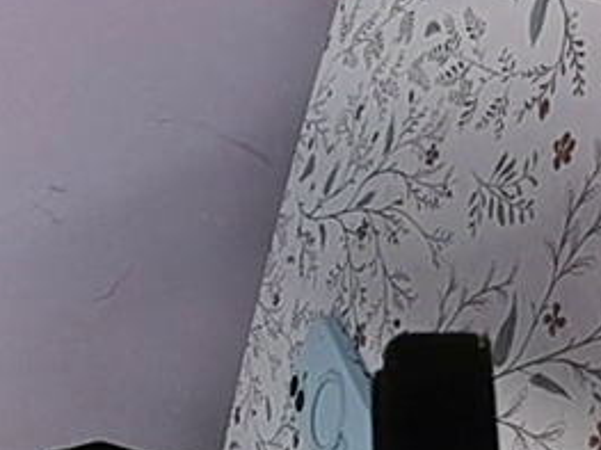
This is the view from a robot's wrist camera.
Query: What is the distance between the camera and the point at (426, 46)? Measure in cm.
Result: 50.9
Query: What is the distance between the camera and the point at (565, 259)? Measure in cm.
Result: 32.7
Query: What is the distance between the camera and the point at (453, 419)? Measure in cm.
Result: 7.8
